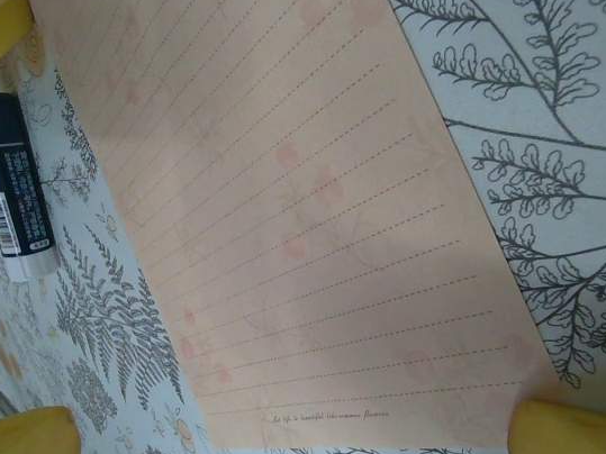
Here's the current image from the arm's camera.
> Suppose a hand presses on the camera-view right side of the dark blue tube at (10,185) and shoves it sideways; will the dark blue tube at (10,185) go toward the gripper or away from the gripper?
away from the gripper
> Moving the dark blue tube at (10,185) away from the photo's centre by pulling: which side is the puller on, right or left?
left
